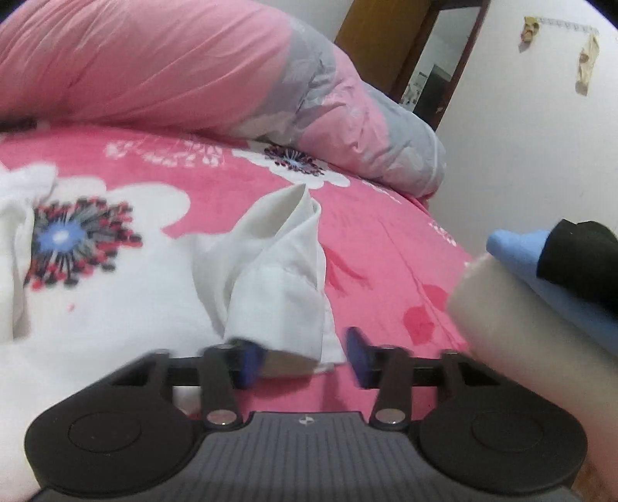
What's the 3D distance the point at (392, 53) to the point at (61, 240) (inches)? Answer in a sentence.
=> Measured in 3D, the distance from the point at (392, 53) to the point at (61, 240) is 90.4 inches.
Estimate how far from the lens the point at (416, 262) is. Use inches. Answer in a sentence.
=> The photo places the point at (416, 262) at a depth of 13.4 inches.
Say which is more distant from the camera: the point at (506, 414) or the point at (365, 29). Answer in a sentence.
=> Between the point at (506, 414) and the point at (365, 29), the object deeper in the scene is the point at (365, 29).
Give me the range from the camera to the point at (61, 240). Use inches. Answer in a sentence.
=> The camera sees the point at (61, 240) at a depth of 6.1 inches.
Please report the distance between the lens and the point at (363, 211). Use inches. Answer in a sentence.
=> The point at (363, 211) has a depth from the camera of 16.5 inches.
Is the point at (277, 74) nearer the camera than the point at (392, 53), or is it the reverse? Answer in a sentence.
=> Between the point at (277, 74) and the point at (392, 53), the lens is nearest to the point at (277, 74).
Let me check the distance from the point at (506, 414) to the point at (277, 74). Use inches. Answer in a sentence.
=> The direct distance between the point at (506, 414) and the point at (277, 74) works out to 18.9 inches.
